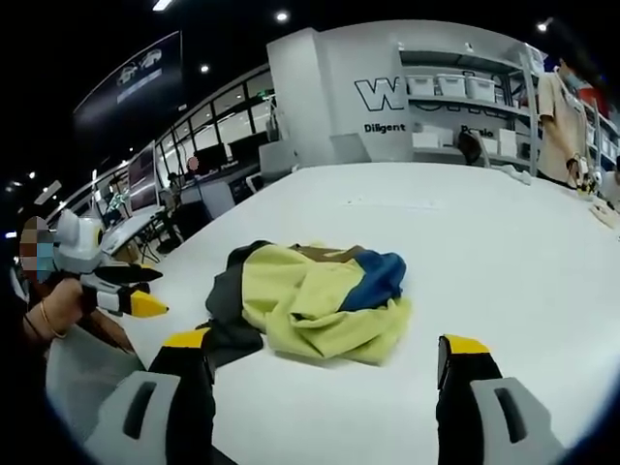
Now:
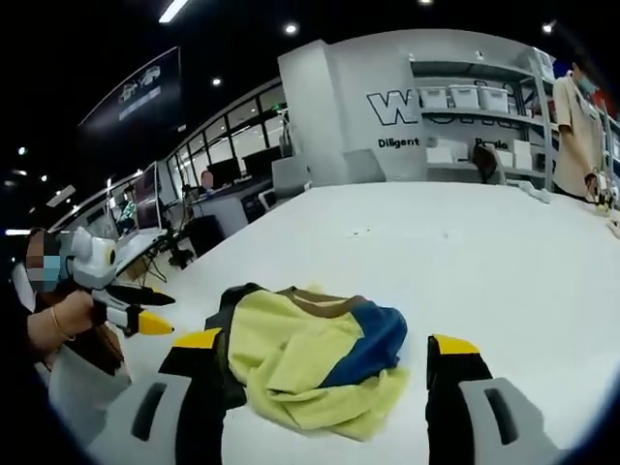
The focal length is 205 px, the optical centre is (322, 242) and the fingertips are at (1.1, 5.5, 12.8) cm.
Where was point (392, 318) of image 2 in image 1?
[392, 260]
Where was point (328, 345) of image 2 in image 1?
[340, 279]
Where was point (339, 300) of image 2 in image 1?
[341, 251]
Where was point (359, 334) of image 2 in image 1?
[364, 273]
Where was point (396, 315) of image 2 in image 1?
[395, 257]
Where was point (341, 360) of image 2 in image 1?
[353, 289]
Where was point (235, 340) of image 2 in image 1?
[248, 289]
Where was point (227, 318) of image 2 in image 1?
[236, 273]
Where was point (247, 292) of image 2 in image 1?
[254, 248]
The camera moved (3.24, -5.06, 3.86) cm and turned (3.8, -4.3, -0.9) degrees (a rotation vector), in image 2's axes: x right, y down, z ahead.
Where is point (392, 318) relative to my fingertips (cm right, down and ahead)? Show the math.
Match in image 1: (392, 260)
Lens distortion: too large to triangulate
Estimated depth ≈ 22.1 cm
Right of the camera ≈ 8.4 cm
Down from the camera ≈ 9.1 cm
From the fingertips = (right, down, depth) − fingertips = (8.4, 9.1, 22.1) − (1.1, 5.5, 12.8) = (7.3, 3.6, 9.3) cm
Between the fingers? no
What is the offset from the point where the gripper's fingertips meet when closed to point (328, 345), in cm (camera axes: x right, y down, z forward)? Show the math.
Match in image 1: (340, 279)
Lens distortion: too large to triangulate
Estimated depth ≈ 20.1 cm
Right of the camera ≈ 0.7 cm
Down from the camera ≈ 11.1 cm
From the fingertips = (right, down, depth) − fingertips = (0.7, 11.1, 20.1) − (1.1, 5.5, 12.8) = (-0.4, 5.6, 7.3) cm
Between the fingers? no
